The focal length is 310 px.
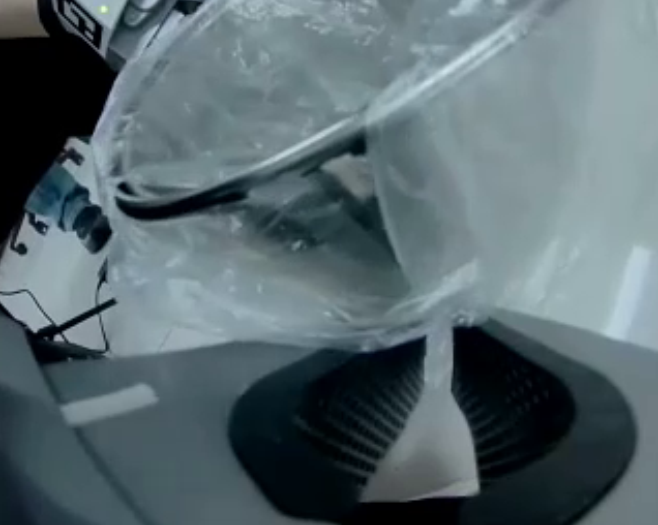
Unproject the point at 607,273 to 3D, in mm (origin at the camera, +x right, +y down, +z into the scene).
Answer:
(265, 33, 237)

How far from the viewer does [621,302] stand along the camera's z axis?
22.4cm

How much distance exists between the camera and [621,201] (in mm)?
236

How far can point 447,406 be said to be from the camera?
0.310m

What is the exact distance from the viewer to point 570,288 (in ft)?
0.847

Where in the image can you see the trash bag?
[460,50]

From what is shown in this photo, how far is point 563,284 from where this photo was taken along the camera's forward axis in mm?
263

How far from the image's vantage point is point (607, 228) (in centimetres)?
24.3

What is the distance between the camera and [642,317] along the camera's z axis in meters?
0.210

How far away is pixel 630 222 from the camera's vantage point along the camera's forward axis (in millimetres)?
229
